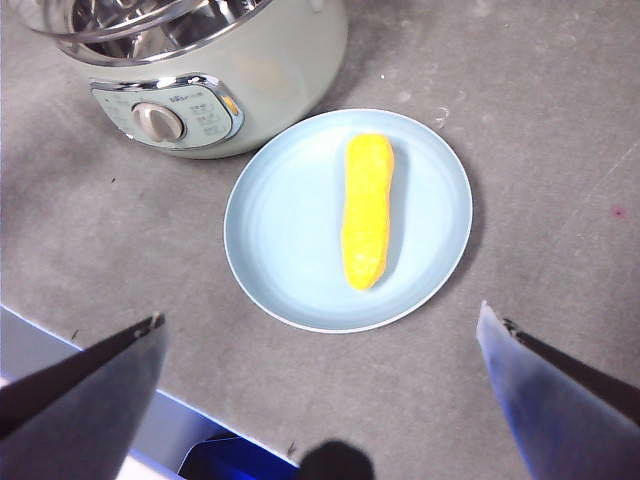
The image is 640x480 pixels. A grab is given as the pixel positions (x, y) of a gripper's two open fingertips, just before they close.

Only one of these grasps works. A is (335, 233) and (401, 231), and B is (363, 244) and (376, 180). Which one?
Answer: A

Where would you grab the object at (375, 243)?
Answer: [[335, 219], [405, 217]]

